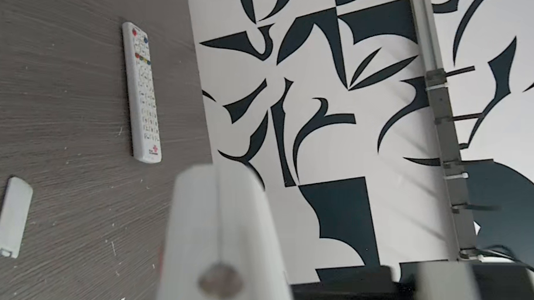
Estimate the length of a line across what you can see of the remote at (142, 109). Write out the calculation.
Physical size ≈ 18.3 cm
Edges: (135, 26), (148, 162)
Size in pixels = √((148 − 135)² + (162 − 26)²) = 137 px
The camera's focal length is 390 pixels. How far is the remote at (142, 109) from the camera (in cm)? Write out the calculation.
Distance = focal length × physical size / size in pixels = 390 × 18.3 / 137 = 52.1 cm
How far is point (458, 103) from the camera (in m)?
0.737
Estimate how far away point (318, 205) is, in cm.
81.9
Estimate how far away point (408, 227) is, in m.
0.764
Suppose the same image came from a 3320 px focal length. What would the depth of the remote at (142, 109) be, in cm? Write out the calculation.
Distance = focal length × physical size / size in pixels = 3320 × 18.3 / 137 = 443.5 cm
